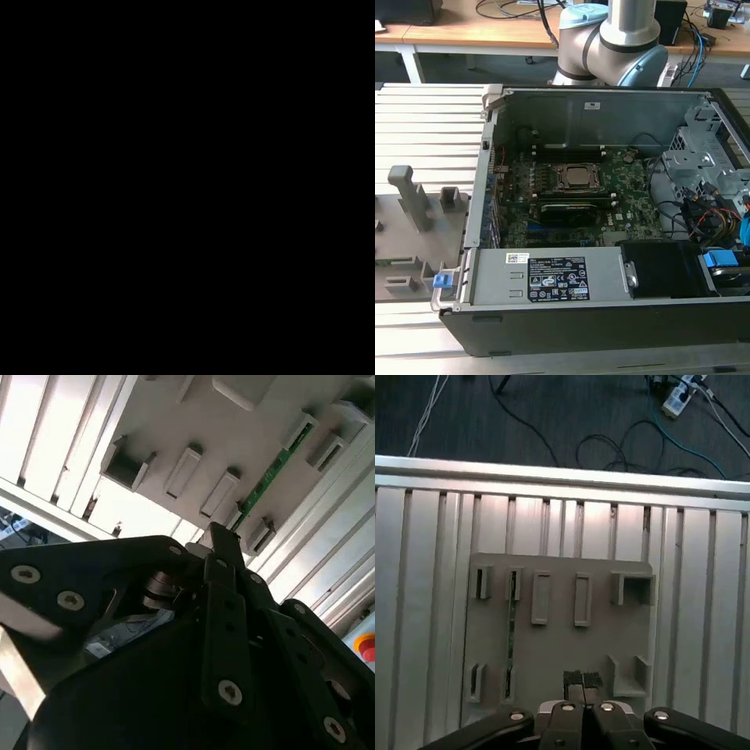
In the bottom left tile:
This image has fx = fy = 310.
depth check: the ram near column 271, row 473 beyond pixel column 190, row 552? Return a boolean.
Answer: True
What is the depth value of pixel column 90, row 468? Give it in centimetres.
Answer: Close to 35 centimetres.
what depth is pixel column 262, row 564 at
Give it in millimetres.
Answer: 392 millimetres.
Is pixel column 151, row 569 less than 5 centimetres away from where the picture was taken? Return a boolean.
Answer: False
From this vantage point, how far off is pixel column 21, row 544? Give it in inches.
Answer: Around 53 inches.
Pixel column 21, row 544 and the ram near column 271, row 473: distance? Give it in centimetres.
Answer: I get 131 centimetres.
